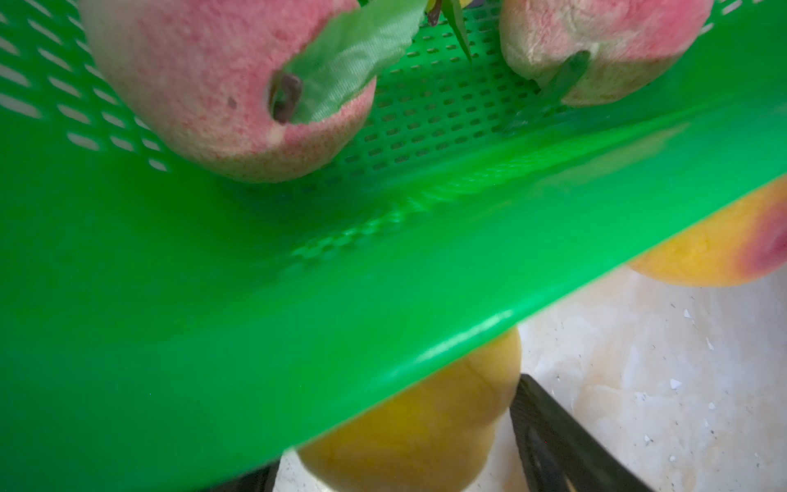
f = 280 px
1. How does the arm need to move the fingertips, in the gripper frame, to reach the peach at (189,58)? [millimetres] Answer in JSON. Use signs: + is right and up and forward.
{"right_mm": -43, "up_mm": 93, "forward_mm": 5}
